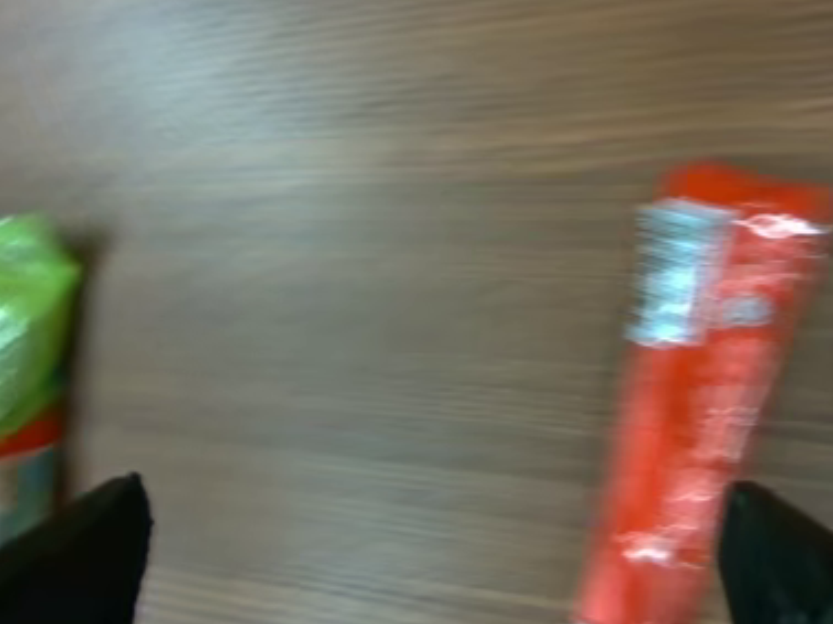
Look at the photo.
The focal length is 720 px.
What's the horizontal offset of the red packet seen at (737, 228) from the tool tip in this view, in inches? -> 2.7 to the right
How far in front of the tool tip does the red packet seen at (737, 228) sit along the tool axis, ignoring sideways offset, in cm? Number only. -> 7.9
